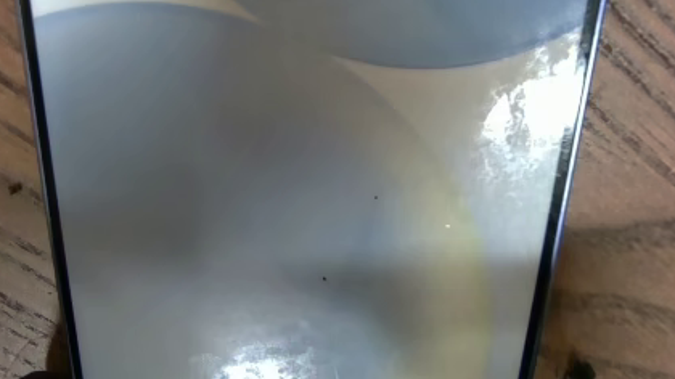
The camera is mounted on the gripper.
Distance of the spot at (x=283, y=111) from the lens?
78 millimetres.
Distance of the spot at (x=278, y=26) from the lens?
74 millimetres.
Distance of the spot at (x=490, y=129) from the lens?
79 millimetres.
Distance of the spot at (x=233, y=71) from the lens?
76 millimetres.
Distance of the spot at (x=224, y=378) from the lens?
90 millimetres.
